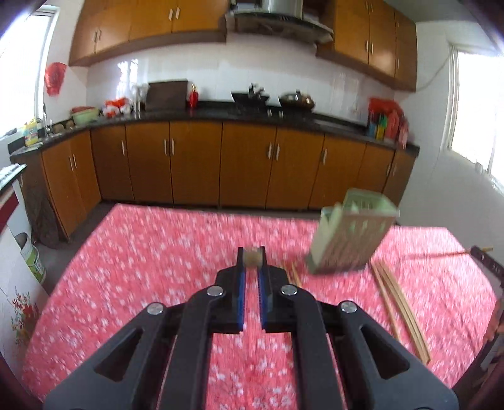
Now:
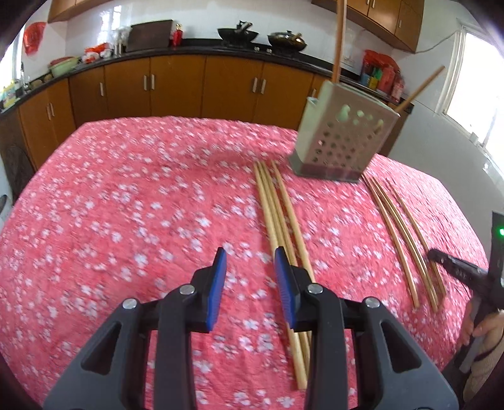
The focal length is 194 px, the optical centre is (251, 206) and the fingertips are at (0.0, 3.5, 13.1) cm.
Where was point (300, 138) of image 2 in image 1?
[315, 241]
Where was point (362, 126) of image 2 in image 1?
[367, 231]
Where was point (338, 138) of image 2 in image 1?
[347, 245]
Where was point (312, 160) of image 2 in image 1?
[325, 264]
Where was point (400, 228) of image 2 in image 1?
[397, 304]
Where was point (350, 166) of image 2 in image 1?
[358, 259]
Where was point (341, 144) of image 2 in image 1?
[349, 248]
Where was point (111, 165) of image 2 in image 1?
[155, 266]
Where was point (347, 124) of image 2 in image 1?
[354, 233]
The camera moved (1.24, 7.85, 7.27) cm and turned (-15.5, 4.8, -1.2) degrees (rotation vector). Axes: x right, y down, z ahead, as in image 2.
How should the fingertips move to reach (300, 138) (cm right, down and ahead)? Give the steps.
Match in image 1: (315, 241)
Lens distortion: too large to triangulate
Estimated depth ≈ 26.7 cm
Right of the camera ≈ 7.2 cm
Down from the camera ≈ -9.9 cm
From the fingertips = (right, down, depth) − fingertips = (7.2, -9.9, 26.7) − (0.0, 3.5, 13.1) = (7.2, -13.4, 13.6) cm
Would the fingertips close on that exact spot? no
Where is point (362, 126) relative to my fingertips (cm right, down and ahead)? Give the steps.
Match in image 1: (367, 231)
Lens distortion: too large to triangulate
Estimated depth ≈ 21.8 cm
Right of the camera ≈ 15.2 cm
Down from the camera ≈ -10.8 cm
From the fingertips = (right, down, depth) − fingertips = (15.2, -10.8, 21.8) − (0.0, 3.5, 13.1) = (15.2, -14.3, 8.7) cm
Would the fingertips close on that exact spot? no
